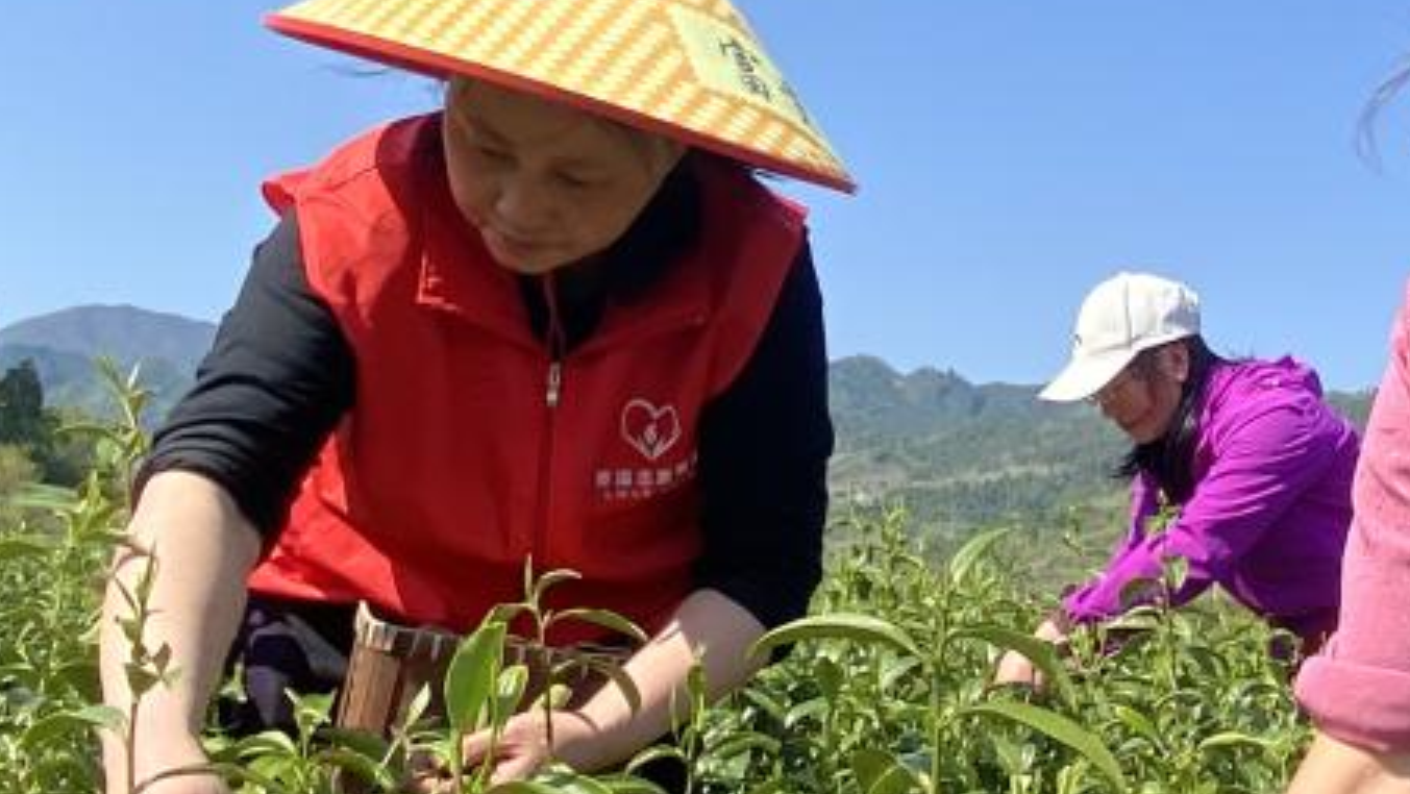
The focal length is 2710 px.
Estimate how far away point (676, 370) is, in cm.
190.1
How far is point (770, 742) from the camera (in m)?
2.319
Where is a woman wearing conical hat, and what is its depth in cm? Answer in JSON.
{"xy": [495, 376], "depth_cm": 187.0}
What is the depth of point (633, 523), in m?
1.914
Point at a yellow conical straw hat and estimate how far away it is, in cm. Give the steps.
Pixel: (586, 26)
Edges: (276, 14), (858, 189)
Apparent span = sqrt((858 - 276)**2 + (189 - 14)**2) = 608 px
Physical span ~ 39.6 cm
Depth = focal length * physical span / apparent span = 2710 * 39.6 / 608 = 176.5 cm
